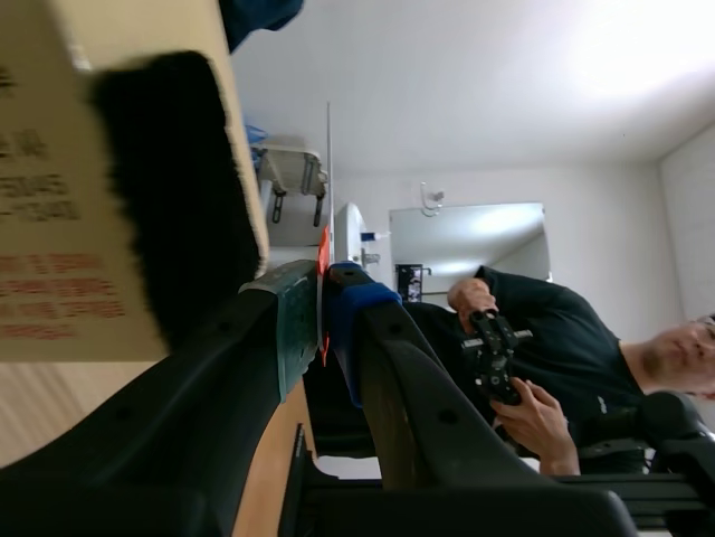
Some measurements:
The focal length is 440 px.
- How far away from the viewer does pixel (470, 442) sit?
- 6.1 cm, roughly.
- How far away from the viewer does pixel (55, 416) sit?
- 21.7 cm, roughly.
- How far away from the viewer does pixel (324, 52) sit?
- 151.5 cm, roughly.
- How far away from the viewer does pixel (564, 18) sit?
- 134.1 cm, roughly.
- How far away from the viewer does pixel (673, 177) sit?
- 221.6 cm, roughly.
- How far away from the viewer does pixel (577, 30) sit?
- 139.3 cm, roughly.
